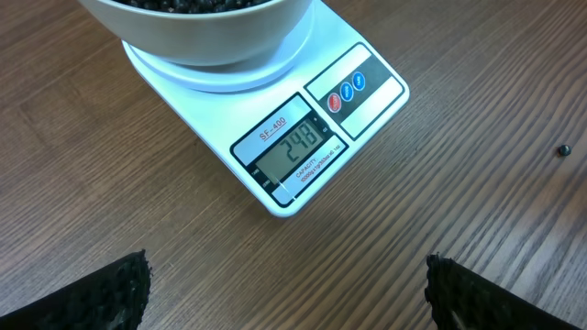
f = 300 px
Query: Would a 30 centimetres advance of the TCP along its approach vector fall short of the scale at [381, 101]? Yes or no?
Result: No
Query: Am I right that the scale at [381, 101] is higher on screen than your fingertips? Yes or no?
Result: Yes
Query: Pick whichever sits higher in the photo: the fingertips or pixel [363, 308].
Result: The fingertips
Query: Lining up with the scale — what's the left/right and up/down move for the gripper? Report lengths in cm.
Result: right: 6.8 and up: 1.5
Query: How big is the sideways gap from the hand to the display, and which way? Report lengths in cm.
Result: right: 0.1
